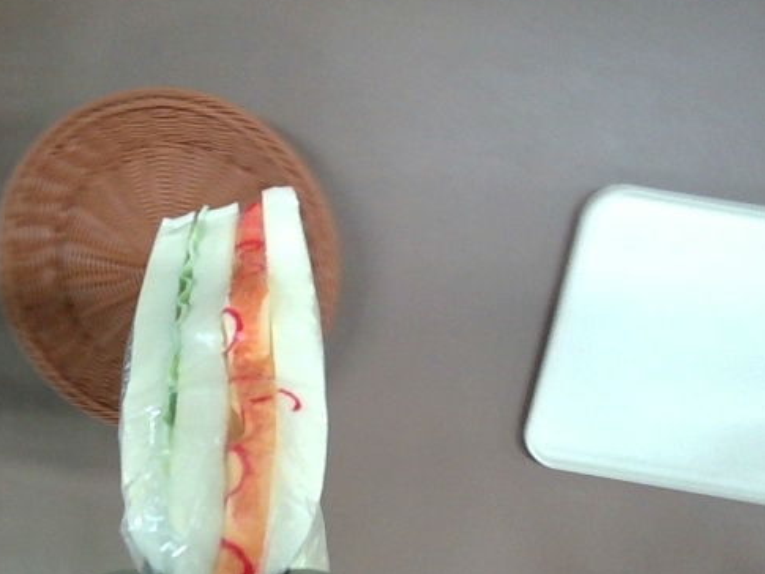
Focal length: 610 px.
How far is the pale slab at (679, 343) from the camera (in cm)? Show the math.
Actual size ≈ 27.4 cm
Opposite edges: (657, 485), (703, 197)
Size in pixels = √((703 - 657)² + (485 - 197)²) = 292 px
Distance from the camera = focal length · actual size / size in pixels = 610 · 27.4 / 292 = 57.2 cm
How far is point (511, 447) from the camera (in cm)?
59.8
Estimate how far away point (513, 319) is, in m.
0.57
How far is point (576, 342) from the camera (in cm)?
56.5
